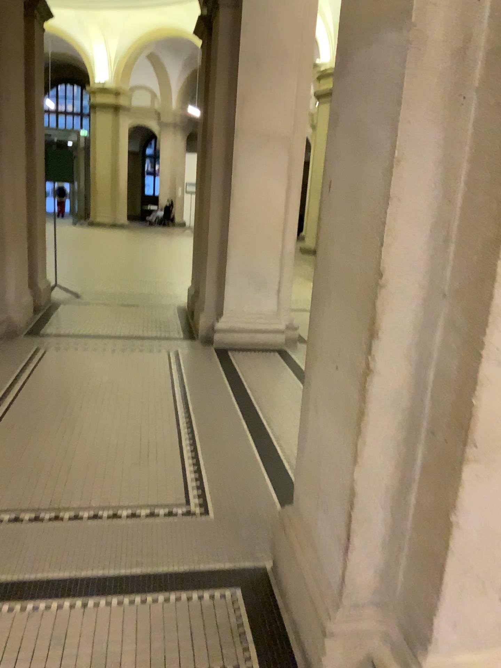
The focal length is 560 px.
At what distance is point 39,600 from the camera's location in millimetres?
1898

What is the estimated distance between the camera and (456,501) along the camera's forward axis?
1350 millimetres

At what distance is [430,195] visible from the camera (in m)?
1.34

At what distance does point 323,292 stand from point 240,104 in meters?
3.66

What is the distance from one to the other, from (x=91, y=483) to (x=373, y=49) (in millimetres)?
2215

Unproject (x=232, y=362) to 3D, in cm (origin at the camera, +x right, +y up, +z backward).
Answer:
(-15, -32, -488)

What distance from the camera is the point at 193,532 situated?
2.36 m

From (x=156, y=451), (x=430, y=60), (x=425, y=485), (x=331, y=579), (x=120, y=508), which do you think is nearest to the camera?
(x=430, y=60)

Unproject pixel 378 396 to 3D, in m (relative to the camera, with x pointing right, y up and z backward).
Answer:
(0.33, -0.18, -1.44)

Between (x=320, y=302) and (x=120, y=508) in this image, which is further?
(x=120, y=508)

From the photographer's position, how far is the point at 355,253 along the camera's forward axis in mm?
1519

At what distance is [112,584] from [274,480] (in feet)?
3.50

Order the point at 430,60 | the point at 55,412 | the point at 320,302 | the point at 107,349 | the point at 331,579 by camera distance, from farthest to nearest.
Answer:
the point at 107,349, the point at 55,412, the point at 320,302, the point at 331,579, the point at 430,60

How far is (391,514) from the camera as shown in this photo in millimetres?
1547

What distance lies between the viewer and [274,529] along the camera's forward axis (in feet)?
7.46

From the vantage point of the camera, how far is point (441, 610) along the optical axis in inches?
55.6

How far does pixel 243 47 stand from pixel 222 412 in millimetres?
3187

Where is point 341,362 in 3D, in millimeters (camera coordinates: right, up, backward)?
(267, -104, -1604)

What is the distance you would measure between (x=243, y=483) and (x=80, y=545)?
2.89 feet

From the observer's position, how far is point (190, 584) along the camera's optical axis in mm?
2045

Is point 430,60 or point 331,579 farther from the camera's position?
point 331,579

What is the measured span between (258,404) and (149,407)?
2.53 feet
